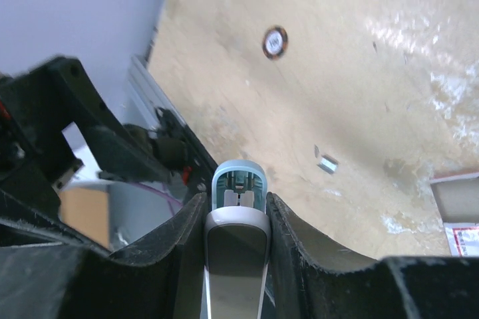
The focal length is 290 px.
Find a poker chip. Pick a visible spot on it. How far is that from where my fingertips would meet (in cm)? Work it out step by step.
Where the fingertips would meet: pixel (236, 214), depth ≈ 14.8 cm
Poker chip: pixel (275, 42), depth ≈ 36.8 cm
Forward = object depth - fingertip depth = 36.8 - 14.8 = 22.0 cm
Right of the fingertips ≈ 4.7 cm
Down from the fingertips ≈ -18.0 cm
Straight-line distance = sqrt(forward^2 + right^2 + down^2) = sqrt(22.0^2 + 4.7^2 + (-18.0)^2) = 28.8 cm
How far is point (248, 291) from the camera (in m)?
0.136
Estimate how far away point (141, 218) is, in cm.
70.8
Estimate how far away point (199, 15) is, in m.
0.477
